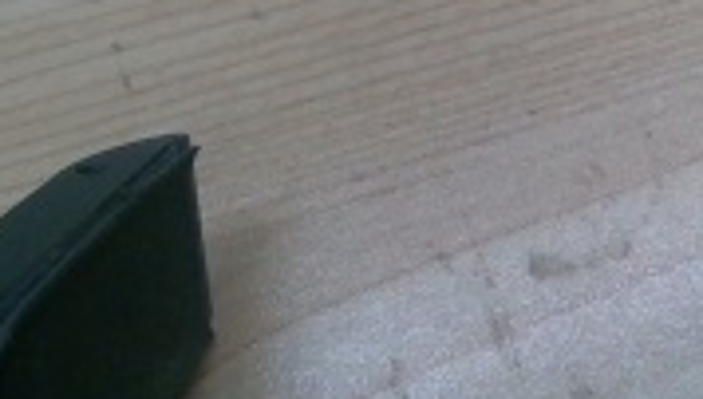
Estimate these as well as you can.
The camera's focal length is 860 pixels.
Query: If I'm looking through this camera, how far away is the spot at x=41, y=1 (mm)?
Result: 127 millimetres
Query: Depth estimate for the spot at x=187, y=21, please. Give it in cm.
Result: 12.2 centimetres
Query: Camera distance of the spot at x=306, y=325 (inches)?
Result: 4.1 inches
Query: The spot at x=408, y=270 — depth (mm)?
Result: 103 millimetres
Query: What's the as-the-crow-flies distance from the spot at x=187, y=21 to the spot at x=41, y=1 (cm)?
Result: 2.2 centimetres
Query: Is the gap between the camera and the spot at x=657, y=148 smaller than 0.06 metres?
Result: no
